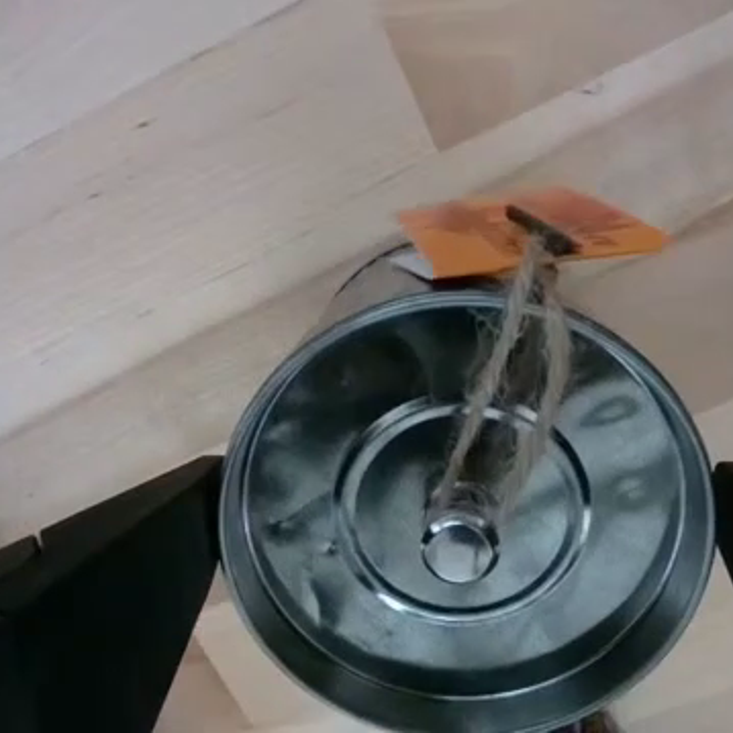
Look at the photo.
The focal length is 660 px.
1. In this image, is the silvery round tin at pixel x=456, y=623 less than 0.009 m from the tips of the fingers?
no
